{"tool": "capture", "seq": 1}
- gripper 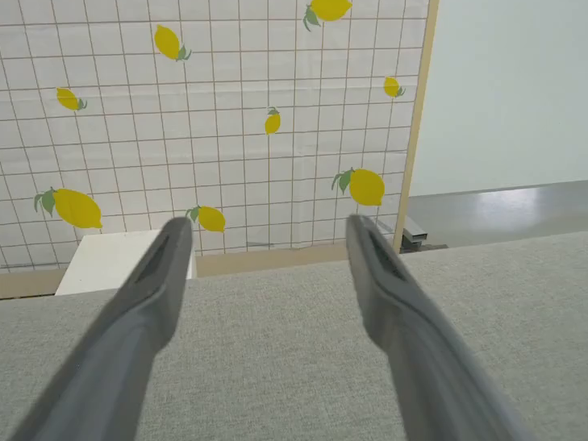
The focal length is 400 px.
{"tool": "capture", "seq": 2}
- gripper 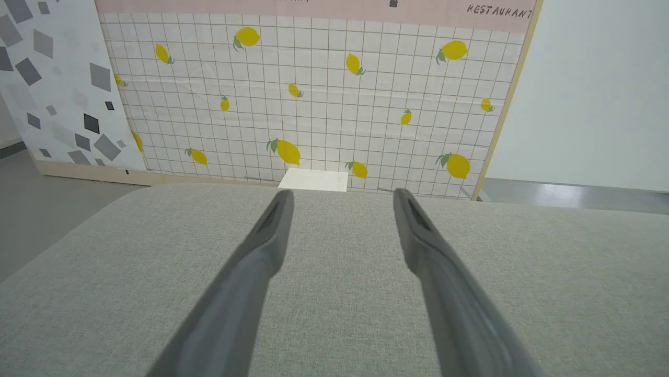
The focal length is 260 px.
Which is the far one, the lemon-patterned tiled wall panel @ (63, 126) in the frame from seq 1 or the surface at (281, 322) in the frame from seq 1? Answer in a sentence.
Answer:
My answer is the lemon-patterned tiled wall panel @ (63, 126) in the frame from seq 1.
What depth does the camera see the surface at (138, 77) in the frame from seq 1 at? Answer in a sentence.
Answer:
I'd estimate 25.8 inches.
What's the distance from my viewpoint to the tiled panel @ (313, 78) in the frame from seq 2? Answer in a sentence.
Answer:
The camera is 31.0 inches from the tiled panel @ (313, 78) in the frame from seq 2.
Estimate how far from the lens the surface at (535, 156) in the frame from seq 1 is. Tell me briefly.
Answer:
Somewhere near 45.9 inches.
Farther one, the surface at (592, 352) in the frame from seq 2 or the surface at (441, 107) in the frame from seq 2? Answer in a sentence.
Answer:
That's the surface at (441, 107) in the frame from seq 2.
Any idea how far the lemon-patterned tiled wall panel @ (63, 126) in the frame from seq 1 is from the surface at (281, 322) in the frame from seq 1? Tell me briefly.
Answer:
Just about 23.9 inches.
